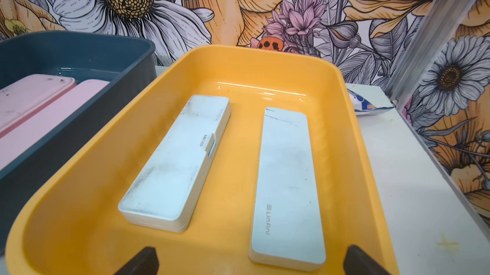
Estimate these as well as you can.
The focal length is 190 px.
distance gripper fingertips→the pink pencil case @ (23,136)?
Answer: I'd put it at 30.5 cm.
